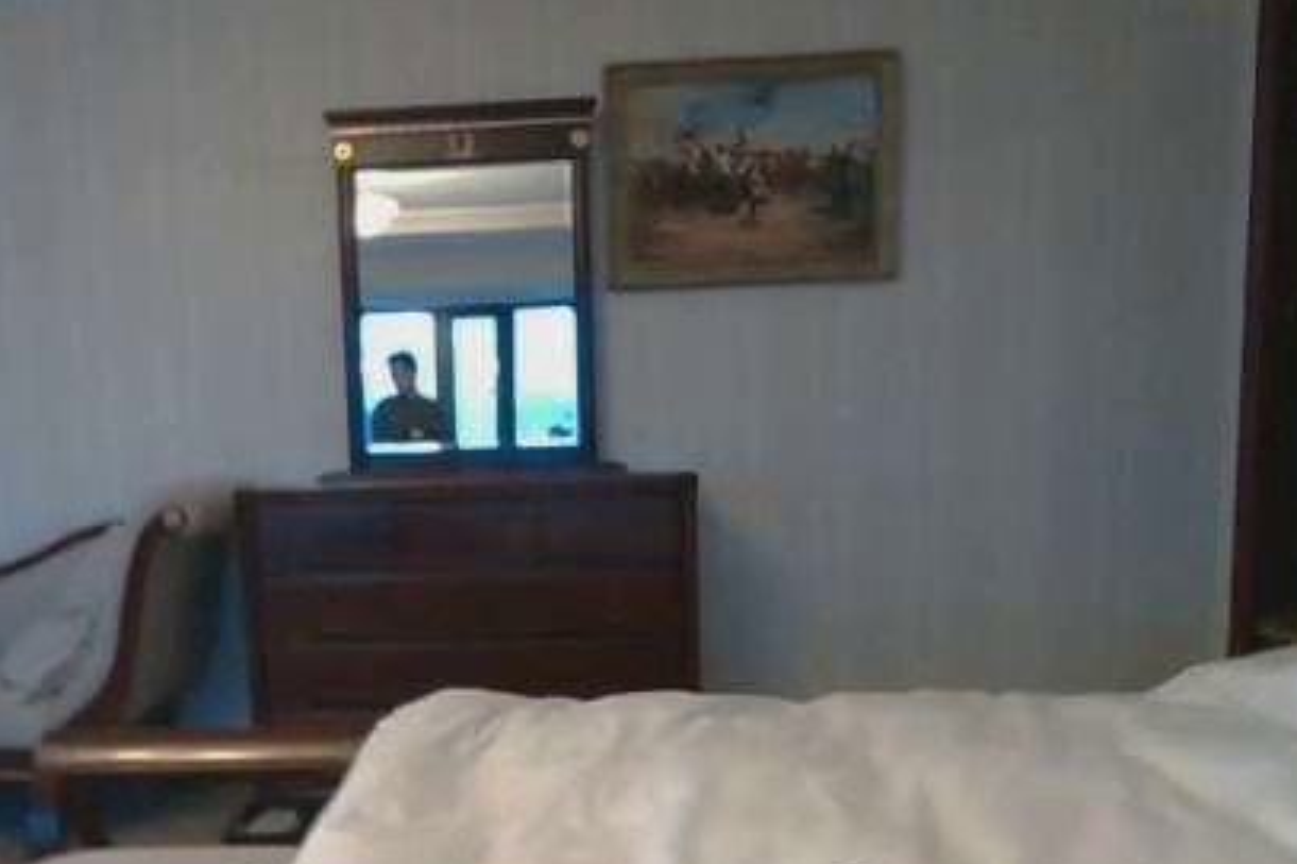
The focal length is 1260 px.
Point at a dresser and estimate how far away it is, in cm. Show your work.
Pixel: (521, 585)
Opposite edges: (248, 611), (693, 570)
Span in pixels = sqrt((693 - 248)**2 + (611 - 570)**2) = 447 px
True span ~ 111.7 cm
Distance = focal length * true span / span in pixels = 1260 * 111.7 / 447 = 314.9 cm
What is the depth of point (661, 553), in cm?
310.4
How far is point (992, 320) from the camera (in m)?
3.465
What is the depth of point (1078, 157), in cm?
339.8
